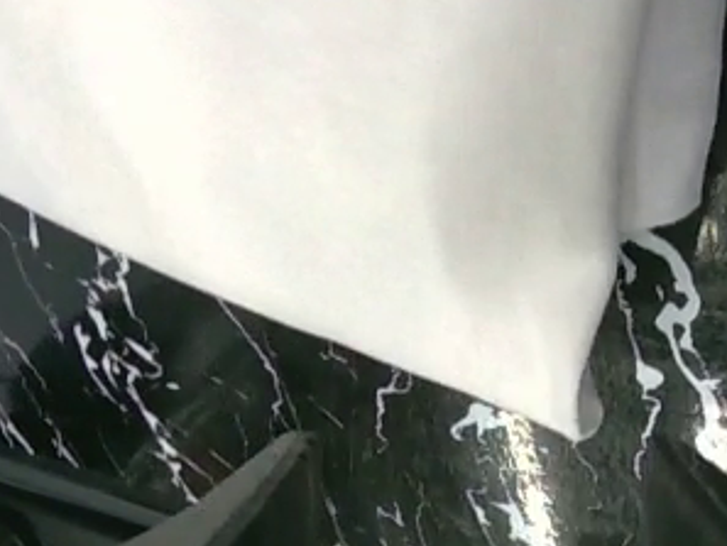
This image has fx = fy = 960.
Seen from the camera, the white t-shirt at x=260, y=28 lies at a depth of 19.1 cm.
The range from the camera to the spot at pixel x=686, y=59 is 16.0 cm.
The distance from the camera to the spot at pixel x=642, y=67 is 15.7 cm.
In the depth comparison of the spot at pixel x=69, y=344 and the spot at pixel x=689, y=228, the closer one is the spot at pixel x=689, y=228.
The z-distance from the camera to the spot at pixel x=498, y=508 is 28.0 cm.
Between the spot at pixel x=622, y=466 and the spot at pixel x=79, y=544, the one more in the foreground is the spot at pixel x=622, y=466.
